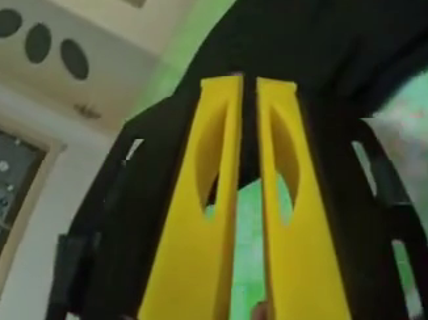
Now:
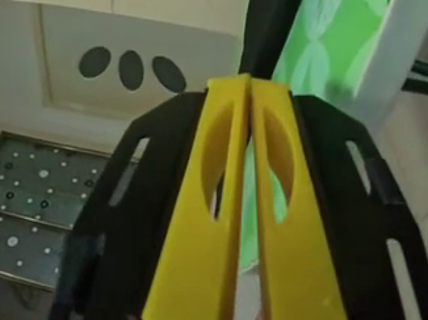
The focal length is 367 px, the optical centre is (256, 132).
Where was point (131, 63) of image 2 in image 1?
[40, 37]
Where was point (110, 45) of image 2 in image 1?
[25, 13]
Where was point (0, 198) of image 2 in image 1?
out of view
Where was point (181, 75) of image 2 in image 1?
[86, 64]
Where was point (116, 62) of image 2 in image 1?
[25, 31]
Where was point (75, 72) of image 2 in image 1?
out of view
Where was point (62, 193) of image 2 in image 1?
out of view
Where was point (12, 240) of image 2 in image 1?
out of view
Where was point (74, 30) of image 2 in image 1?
out of view
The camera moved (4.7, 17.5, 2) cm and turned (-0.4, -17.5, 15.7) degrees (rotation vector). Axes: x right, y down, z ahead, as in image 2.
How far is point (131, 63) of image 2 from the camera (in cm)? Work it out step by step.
In image 1: (40, 37)
Lens distortion: too large to triangulate
Depth ≈ 281.9 cm
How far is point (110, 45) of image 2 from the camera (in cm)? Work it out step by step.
In image 1: (25, 13)
Lens distortion: too large to triangulate
Depth ≈ 269.3 cm
